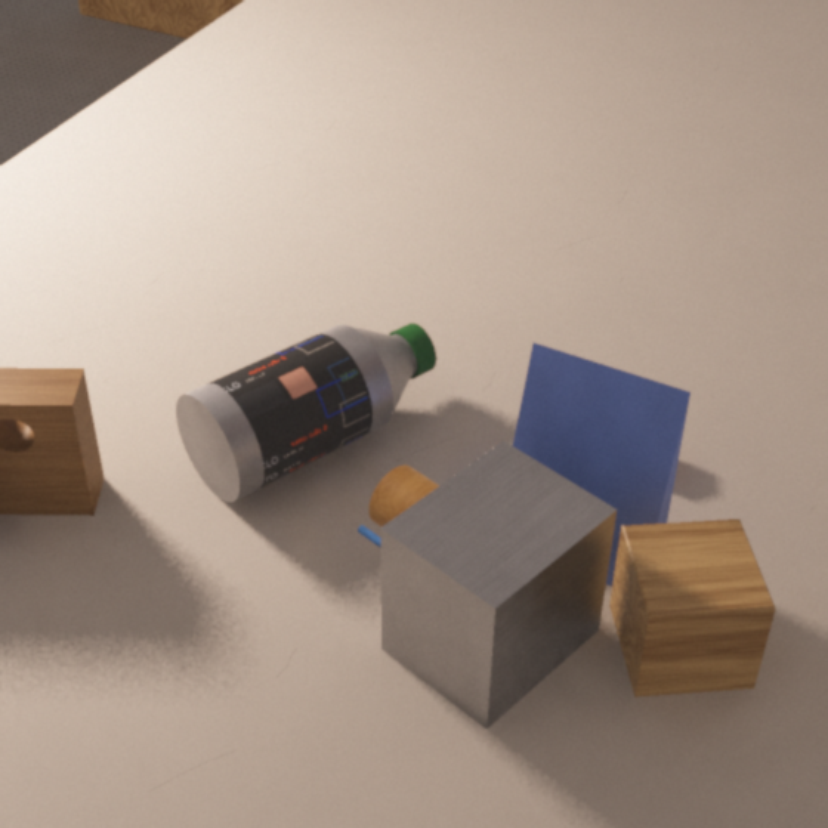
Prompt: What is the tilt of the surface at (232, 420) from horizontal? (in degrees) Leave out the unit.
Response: 32

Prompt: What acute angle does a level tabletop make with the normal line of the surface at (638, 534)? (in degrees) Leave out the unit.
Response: 90

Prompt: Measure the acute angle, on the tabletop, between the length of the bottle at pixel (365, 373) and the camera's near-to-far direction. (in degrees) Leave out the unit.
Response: 51

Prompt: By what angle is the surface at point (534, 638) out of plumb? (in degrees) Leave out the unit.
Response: 0

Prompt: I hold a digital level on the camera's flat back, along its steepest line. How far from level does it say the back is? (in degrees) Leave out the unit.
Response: 50

